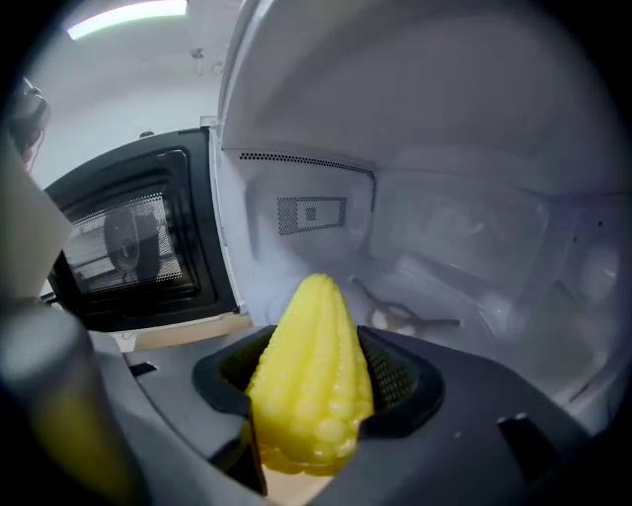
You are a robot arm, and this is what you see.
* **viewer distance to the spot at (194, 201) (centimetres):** 12.7
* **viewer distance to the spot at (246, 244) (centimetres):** 16.3
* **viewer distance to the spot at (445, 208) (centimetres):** 18.5
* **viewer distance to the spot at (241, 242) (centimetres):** 15.9
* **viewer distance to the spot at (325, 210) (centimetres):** 24.2
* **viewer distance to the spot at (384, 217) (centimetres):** 26.9
